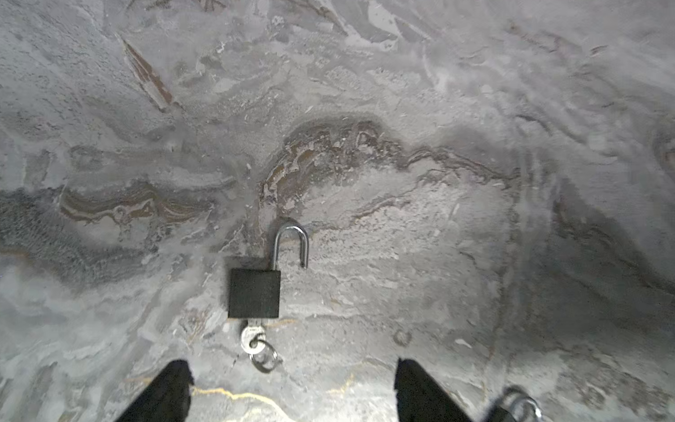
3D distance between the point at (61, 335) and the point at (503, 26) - 41 cm
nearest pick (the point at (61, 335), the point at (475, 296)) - the point at (61, 335)
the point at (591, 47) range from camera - 34 cm
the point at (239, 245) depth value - 19 cm
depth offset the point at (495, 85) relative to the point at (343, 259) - 7 cm
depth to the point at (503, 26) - 30 cm
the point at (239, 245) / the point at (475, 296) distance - 18 cm
